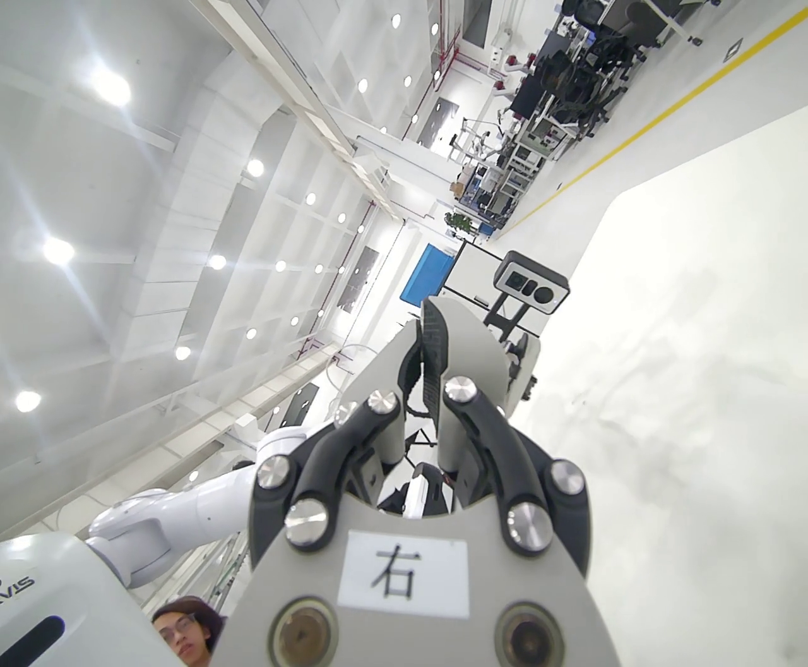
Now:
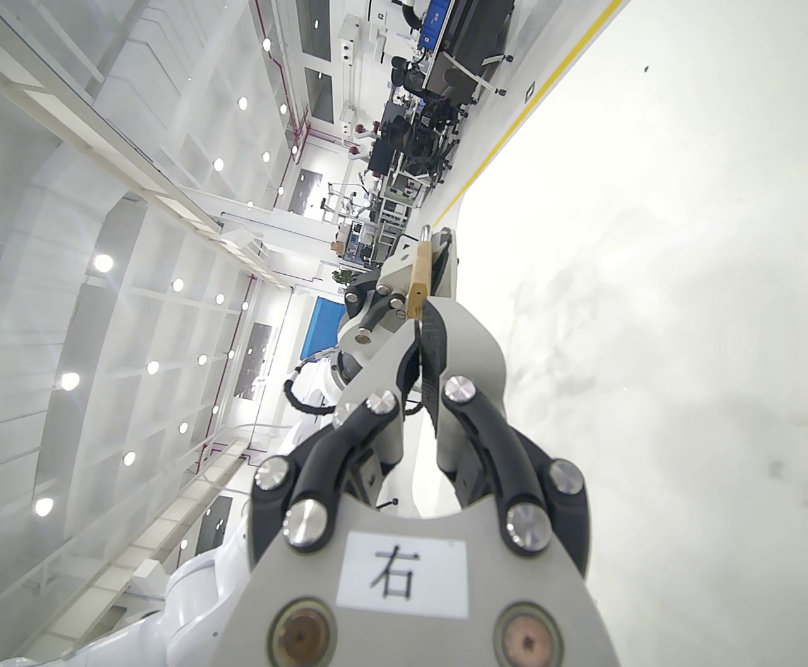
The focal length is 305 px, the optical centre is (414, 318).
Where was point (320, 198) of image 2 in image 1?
[452, 133]
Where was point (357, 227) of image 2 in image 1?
[481, 171]
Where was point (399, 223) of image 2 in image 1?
[527, 173]
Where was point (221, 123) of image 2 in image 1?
[373, 39]
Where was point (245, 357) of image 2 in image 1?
[352, 275]
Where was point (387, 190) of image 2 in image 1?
[525, 135]
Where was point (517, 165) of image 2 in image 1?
[693, 192]
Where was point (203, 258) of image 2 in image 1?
[335, 177]
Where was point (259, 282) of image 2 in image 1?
[376, 209]
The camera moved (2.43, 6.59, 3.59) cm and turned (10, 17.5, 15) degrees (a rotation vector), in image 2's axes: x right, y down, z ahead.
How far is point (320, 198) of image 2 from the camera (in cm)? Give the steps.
In image 1: (452, 133)
Lens distortion: small
Corrected for the turn = (452, 133) rotated by (-10, -17.5, -15) degrees = (319, 203)
Shift in y = 203 - 198 = 5 px, too small to triangulate
Depth by eye ≈ 623.3 cm
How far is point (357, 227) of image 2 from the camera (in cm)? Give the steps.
In image 1: (481, 171)
Lens distortion: small
Corrected for the turn = (481, 171) rotated by (-10, -17.5, -15) degrees = (355, 233)
Shift in y = 233 - 227 = 6 px, too small to triangulate
Depth by eye ≈ 559.6 cm
